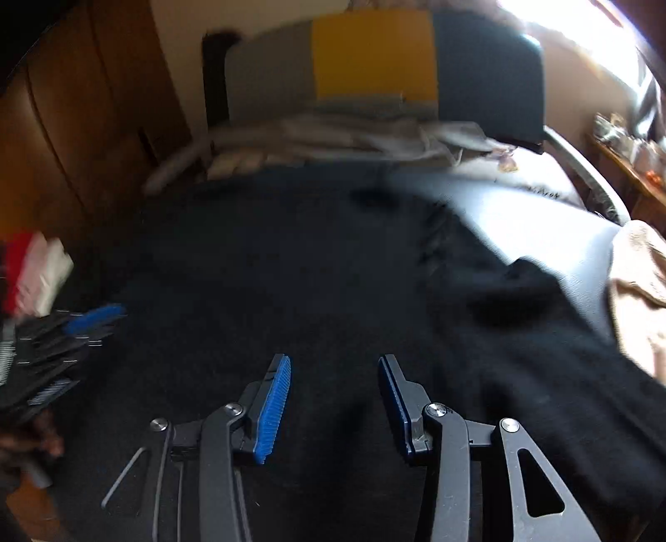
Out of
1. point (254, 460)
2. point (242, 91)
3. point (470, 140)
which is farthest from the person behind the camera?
point (242, 91)

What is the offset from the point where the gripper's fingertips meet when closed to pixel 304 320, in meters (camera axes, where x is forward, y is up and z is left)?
(0.033, 0.019, 0.018)

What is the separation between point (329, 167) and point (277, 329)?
22.0 cm

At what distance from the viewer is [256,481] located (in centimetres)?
10.4

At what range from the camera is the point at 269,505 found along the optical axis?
0.312ft

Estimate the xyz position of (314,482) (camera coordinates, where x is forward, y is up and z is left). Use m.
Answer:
(0.103, -0.094, 0.008)

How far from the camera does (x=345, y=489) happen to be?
0.099 meters

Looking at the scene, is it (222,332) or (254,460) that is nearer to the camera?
(254,460)

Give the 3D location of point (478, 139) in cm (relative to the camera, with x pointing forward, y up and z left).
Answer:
(46.5, 36.8, -35.4)

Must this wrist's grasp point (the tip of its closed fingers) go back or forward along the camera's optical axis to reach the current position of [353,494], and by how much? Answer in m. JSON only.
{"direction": "back", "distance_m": 0.032}

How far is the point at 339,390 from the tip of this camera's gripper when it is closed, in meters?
0.017

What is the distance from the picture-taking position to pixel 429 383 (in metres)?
0.125

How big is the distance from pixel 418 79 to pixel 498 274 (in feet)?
2.340

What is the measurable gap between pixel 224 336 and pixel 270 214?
0.435 feet

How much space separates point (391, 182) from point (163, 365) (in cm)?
26.5

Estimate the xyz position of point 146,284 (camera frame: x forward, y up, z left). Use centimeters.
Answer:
(21.4, 0.9, 18.8)

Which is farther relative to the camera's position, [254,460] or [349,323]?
[349,323]

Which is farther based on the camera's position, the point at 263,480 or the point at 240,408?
the point at 263,480

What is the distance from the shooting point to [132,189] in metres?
0.838

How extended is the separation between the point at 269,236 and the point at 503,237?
21.5 cm

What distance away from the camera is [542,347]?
0.407 ft

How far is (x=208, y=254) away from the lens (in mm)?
221

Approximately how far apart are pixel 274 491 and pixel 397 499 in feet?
0.202

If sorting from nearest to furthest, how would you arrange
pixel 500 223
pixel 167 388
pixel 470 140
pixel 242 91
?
pixel 167 388
pixel 500 223
pixel 470 140
pixel 242 91

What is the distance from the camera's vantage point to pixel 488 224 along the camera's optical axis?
8.16 inches

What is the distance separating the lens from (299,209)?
0.786ft

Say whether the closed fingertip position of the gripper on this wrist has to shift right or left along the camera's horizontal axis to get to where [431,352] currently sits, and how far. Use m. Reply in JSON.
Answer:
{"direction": "right", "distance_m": 0.056}
